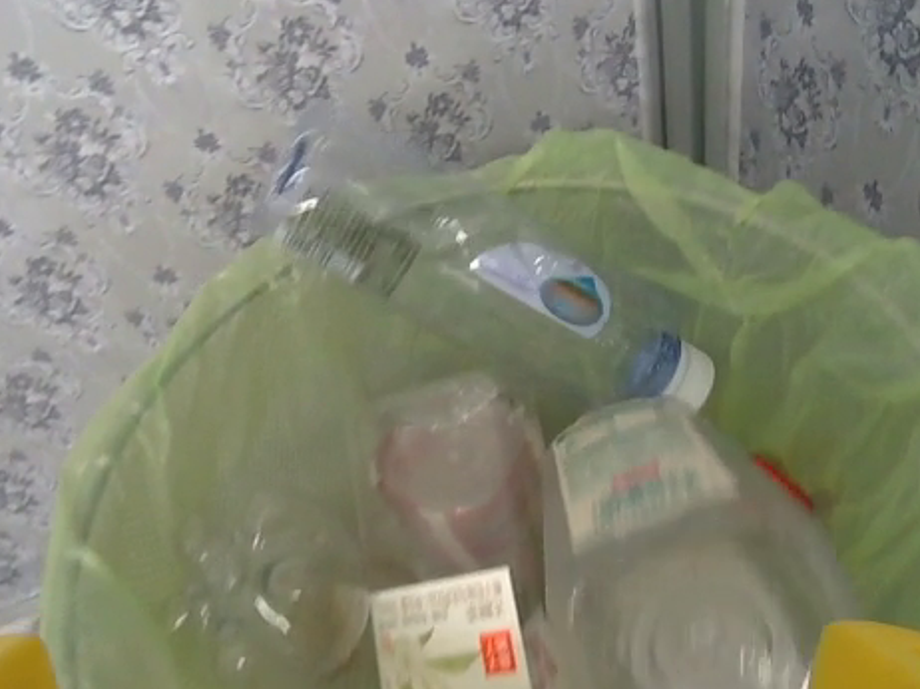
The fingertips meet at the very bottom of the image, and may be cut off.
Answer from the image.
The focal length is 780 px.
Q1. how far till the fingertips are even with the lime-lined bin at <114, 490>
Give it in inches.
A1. 5.4 in from the fingertips.

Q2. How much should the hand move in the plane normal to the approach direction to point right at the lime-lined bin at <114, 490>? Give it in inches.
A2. Move the gripper 3.9 in left and 2.7 in down.

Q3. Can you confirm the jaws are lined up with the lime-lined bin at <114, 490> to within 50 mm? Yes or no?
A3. No

